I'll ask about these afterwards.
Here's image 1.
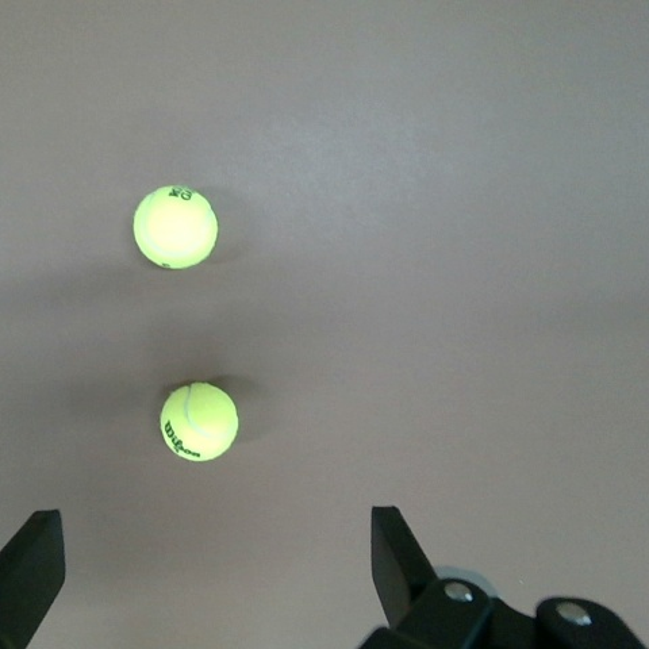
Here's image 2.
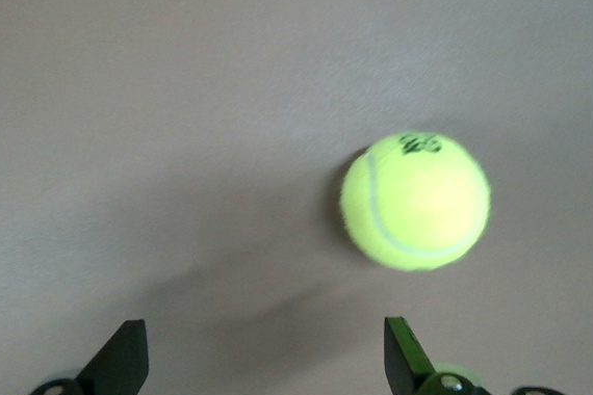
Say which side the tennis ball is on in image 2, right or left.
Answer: right
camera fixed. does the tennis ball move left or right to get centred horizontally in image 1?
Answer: right
